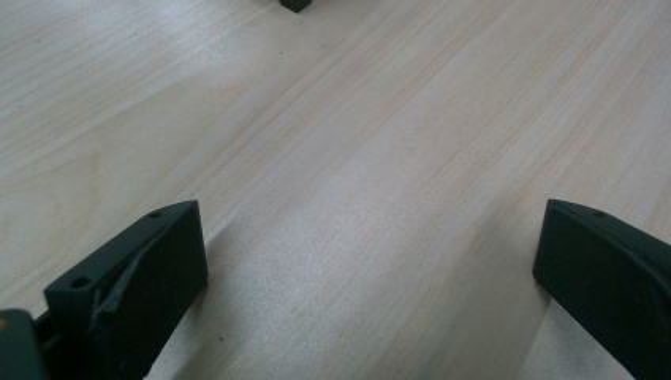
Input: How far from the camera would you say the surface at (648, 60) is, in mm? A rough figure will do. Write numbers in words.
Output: One hundred sixty millimetres.
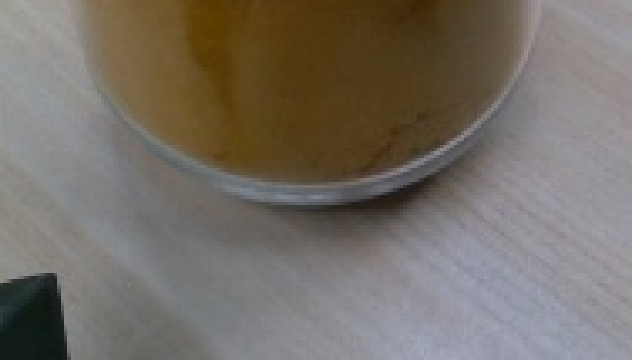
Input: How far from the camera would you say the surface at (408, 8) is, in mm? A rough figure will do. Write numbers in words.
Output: One hundred twelve millimetres.
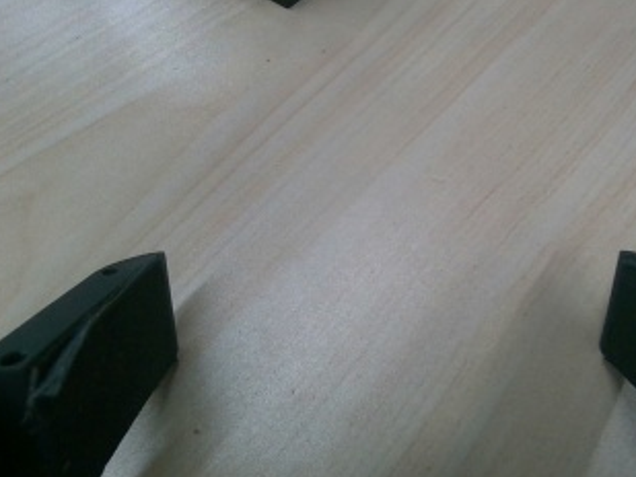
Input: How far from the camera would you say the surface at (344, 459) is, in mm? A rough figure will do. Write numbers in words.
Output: One hundred two millimetres.
